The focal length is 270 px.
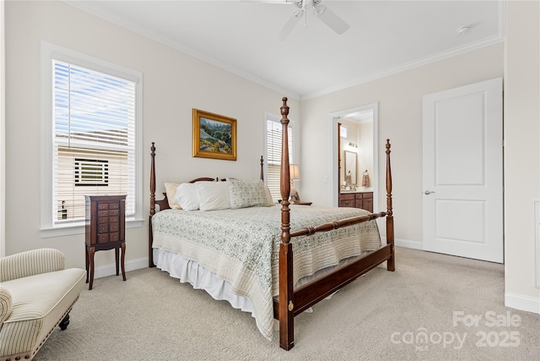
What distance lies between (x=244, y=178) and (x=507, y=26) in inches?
137

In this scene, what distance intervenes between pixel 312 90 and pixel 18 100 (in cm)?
429

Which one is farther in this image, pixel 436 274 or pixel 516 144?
pixel 436 274

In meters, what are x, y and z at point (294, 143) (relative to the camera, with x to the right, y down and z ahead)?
(0.51, -0.76, 5.43)

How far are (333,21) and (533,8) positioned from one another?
1518 millimetres

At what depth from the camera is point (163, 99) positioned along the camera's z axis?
3.41 metres

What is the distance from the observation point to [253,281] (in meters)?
1.84

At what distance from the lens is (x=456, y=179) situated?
3602 mm

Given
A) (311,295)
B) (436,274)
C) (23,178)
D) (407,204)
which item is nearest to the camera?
(311,295)

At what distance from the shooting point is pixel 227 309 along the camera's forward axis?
2150 mm

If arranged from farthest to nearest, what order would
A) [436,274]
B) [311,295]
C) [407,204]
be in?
[407,204] > [436,274] > [311,295]

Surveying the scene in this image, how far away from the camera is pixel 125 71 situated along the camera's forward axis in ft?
10.1

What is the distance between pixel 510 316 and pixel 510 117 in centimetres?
154

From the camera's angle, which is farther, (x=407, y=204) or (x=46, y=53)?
(x=407, y=204)

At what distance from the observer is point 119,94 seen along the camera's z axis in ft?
10.1

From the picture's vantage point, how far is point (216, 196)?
10.3 ft

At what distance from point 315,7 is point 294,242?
212 centimetres

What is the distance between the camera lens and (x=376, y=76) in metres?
4.43

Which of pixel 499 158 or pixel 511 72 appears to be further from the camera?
pixel 499 158

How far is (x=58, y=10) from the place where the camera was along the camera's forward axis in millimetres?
2635

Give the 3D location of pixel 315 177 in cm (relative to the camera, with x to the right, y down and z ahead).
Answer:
(91, -5, 531)

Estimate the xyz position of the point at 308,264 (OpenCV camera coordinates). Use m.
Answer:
(0.29, 0.63, 2.01)

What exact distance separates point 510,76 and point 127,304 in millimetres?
3646
